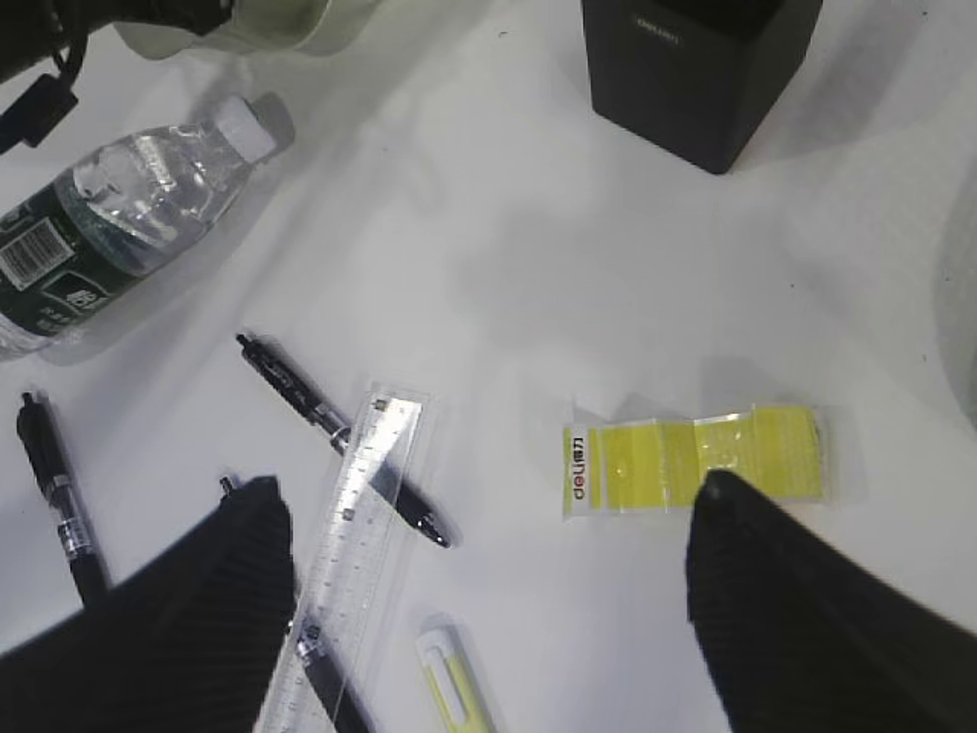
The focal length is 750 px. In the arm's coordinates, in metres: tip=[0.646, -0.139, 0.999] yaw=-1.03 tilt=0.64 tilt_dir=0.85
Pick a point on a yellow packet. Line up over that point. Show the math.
Yellow packet: at (695, 463)
Spot straight below the gripper: (579, 479)
Error right in the picture ≈ 0.048 m
Error up in the picture ≈ 0.006 m
Picture right, in the arm's axes = (cos(yaw), sin(yaw)) = (cos(-1.03), sin(-1.03)) = (0.515, -0.857)
Picture up, in the arm's axes = (-sin(yaw), cos(yaw)) = (0.857, 0.515)
Move = error right * picture right + error up * picture up = 0.048 * (0.515, -0.857) + 0.006 * (0.857, 0.515) = (0.030, -0.038) m
New position = tip + move = (0.646, -0.139) + (0.030, -0.038) = (0.676, -0.177) m
Length of the move = sqrt(0.030^2 + (-0.038)^2) = 0.048 m
Lined up already (within 0.02 m)? 0.048 >= 0.02, so no
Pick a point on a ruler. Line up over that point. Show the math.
Ruler: at (344, 535)
Spot straight below the gripper: (579, 479)
Error right in the picture ≈ -0.108 m
Error up in the picture ≈ -0.024 m
Picture right, in the arm's axes = (cos(yaw), sin(yaw)) = (cos(-1.03), sin(-1.03)) = (0.515, -0.857)
Picture up, in the arm's axes = (-sin(yaw), cos(yaw)) = (0.857, 0.515)
Move = error right * picture right + error up * picture up = -0.108 * (0.515, -0.857) + (-0.024) * (0.857, 0.515) = (-0.076, 0.080) m
New position = tip + move = (0.646, -0.139) + (-0.076, 0.080) = (0.570, -0.059) m
Length of the move = sqrt((-0.076)^2 + 0.080^2) = 0.110 m
Lined up already (within 0.02 m)? 0.110 >= 0.02, so no
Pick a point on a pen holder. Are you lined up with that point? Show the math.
Pen holder: at (695, 69)
Spot straight below the gripper: (579, 479)
Error right in the picture ≈ 0.052 m
Error up in the picture ≈ 0.152 m
Picture right, in the arm's axes = (cos(yaw), sin(yaw)) = (cos(-1.03), sin(-1.03)) = (0.515, -0.857)
Picture up, in the arm's axes = (-sin(yaw), cos(yaw)) = (0.857, 0.515)
Move = error right * picture right + error up * picture up = 0.052 * (0.515, -0.857) + 0.152 * (0.857, 0.515) = (0.157, 0.034) m
New position = tip + move = (0.646, -0.139) + (0.157, 0.034) = (0.803, -0.105) m
Length of the move = sqrt(0.157^2 + 0.034^2) = 0.161 m
Lined up (within 0.02 m)? 0.161 >= 0.02, so no
